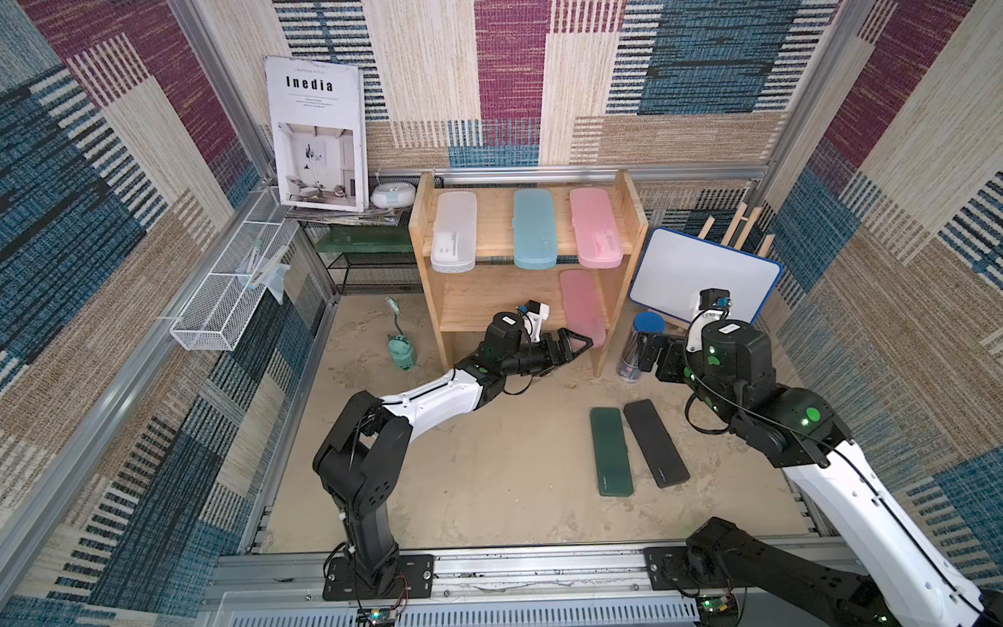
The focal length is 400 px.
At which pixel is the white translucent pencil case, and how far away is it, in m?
(453, 244), 0.676 m
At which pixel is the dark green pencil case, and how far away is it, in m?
(614, 476), 0.847 m
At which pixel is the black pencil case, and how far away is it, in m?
(645, 424), 0.941 m
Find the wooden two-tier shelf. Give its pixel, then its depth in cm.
(478, 251), 69.7 cm
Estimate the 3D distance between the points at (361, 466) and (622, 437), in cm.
61.8
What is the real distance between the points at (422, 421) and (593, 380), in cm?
59.8
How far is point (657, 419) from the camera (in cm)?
93.0
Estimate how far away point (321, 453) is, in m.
0.50
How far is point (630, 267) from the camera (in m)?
0.73
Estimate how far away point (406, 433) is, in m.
0.48
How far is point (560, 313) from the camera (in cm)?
89.3
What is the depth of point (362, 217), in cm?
80.9
